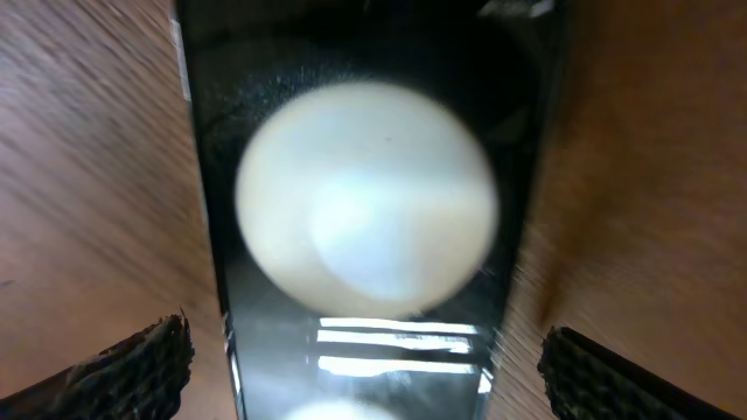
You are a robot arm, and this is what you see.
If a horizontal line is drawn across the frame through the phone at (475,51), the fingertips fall below it.
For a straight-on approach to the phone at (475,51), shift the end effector 0.8 inches right and 2.7 inches up.
